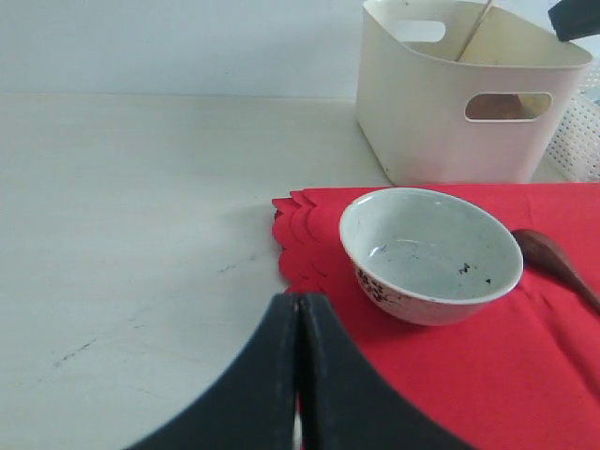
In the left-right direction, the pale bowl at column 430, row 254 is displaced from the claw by eleven centimetres right.
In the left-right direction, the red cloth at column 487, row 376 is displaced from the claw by twelve centimetres right.
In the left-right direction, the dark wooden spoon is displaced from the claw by twenty-one centimetres right.
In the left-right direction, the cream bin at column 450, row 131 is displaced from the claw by fourteen centimetres right.
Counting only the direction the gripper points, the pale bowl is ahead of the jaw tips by twenty-six centimetres.
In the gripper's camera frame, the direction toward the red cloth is down.
